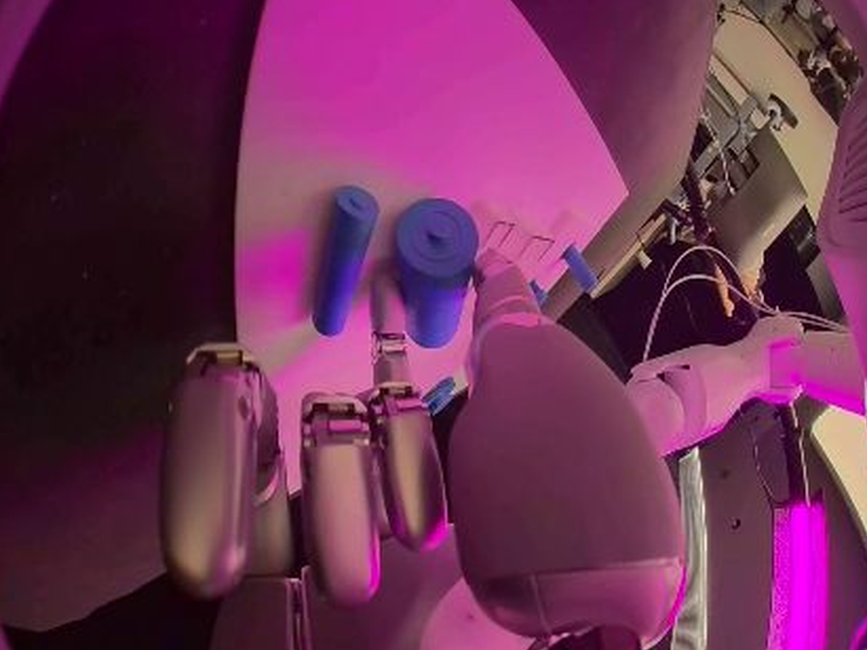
The blue cylinder is at a depth of 10.7 centimeters.
In the real world, the longest dimension of the slimmer blue peg is about 4.6 centimeters.
Looking through the camera, the slimmer blue peg is about 8.3 centimeters away.
